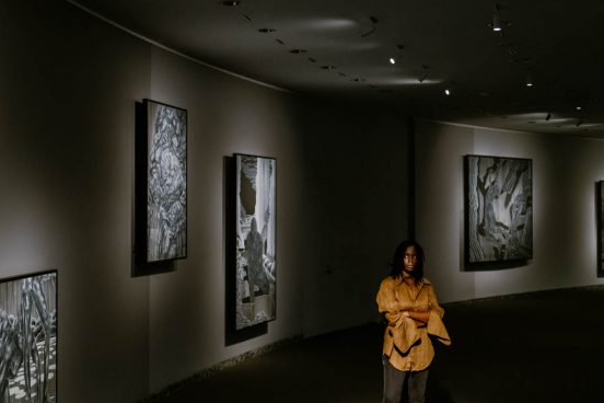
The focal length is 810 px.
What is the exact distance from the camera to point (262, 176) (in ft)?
38.3

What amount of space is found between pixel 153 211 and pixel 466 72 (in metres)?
5.30

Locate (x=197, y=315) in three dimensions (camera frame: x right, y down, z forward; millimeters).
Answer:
(-1312, 1435, 10000)

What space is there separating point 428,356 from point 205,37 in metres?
4.29

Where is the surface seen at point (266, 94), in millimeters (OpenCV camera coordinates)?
(-543, -1606, 12248)

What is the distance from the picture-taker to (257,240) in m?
11.5

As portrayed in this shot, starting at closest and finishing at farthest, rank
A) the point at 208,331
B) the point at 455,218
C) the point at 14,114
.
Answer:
the point at 14,114, the point at 208,331, the point at 455,218

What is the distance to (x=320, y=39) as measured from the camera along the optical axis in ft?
29.6

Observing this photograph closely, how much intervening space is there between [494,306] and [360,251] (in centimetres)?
442

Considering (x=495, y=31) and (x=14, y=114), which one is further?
(x=495, y=31)

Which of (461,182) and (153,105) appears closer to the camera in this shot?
(153,105)

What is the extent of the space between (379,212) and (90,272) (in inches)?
374

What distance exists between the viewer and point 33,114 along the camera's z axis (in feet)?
20.6

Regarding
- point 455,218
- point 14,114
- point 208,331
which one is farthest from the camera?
point 455,218

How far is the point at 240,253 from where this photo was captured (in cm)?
1093

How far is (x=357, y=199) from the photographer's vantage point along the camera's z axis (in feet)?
50.8

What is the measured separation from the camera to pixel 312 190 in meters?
14.0

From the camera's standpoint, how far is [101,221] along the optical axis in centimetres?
756

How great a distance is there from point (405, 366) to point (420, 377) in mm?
223

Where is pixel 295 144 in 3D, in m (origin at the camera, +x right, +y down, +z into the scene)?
(-0.11, -0.94, 13.34)

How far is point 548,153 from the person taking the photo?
69.9 ft

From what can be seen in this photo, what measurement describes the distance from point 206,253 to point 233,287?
0.79 meters

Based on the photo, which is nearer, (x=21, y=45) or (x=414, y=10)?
(x=21, y=45)
